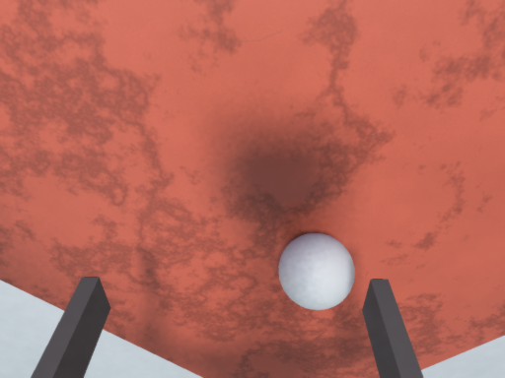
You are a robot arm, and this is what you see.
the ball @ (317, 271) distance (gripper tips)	5 centimeters
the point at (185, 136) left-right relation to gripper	left
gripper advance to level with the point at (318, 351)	6 centimeters
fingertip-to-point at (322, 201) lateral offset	right by 4 centimeters
